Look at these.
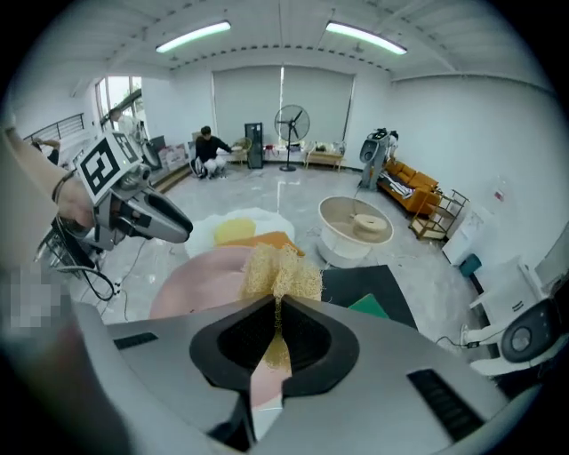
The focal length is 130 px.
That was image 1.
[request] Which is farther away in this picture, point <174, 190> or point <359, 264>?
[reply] Point <174, 190>.
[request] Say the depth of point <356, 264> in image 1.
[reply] 0.99 m.
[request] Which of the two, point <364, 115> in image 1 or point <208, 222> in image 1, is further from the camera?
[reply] Point <364, 115> in image 1.
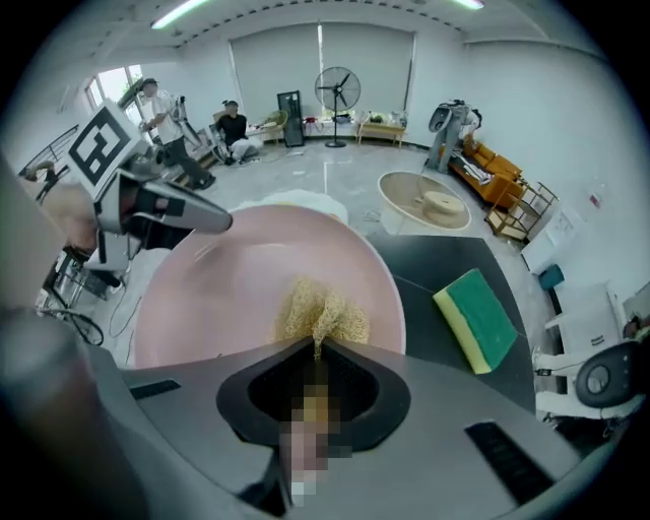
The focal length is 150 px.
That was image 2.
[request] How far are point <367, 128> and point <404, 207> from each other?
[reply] 2.16 m.
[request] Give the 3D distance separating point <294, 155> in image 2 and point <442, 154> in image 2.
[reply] 2.36 m.
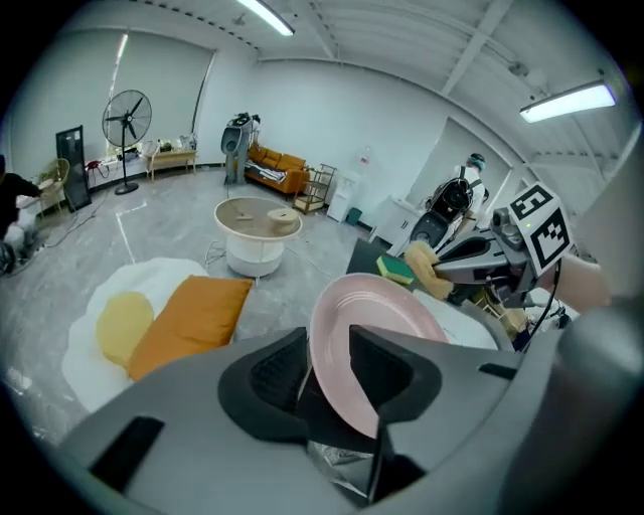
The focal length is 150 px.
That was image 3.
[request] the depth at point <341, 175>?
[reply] 2.23 m.
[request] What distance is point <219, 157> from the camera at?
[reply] 2.65 m.
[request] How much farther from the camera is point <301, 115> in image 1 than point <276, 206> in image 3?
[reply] 0.96 m.
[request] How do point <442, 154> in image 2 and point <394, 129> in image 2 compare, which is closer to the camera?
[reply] Point <442, 154> in image 2.
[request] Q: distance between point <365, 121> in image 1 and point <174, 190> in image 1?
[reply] 4.51 m.
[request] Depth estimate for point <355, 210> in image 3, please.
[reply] 2.60 m.
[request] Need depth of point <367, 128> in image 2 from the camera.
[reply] 2.11 m.
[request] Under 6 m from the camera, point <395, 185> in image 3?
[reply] Yes.
